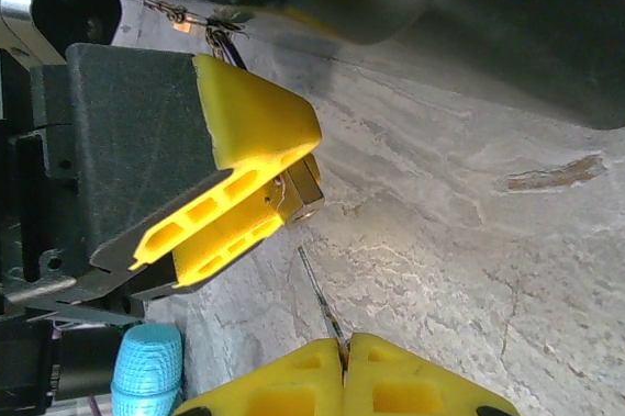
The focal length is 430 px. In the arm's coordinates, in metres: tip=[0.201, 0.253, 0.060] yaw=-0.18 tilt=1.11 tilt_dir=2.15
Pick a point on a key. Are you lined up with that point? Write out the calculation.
Key: at (317, 294)
Where the gripper would land if it went straight down: (476, 347)
Error right in the image ≈ -0.071 m
Error up in the image ≈ 0.019 m
Image right, in the arm's axes = (cos(yaw), sin(yaw)) = (cos(-0.18), sin(-0.18)) = (0.984, -0.179)
Image up, in the arm's axes = (-sin(yaw), cos(yaw)) = (0.179, 0.984)
Move = error right × image right + error up × image up = -0.071 × (0.984, -0.179) + 0.019 × (0.179, 0.984) = (-0.066, 0.031) m
Target = tip + move = (0.201, 0.253) + (-0.066, 0.031) = (0.135, 0.284) m
Length of the move = √((-0.066)² + 0.031²) = 0.073 m
Lined up (within 0.02 m)? 0.073 ≥ 0.02, so no
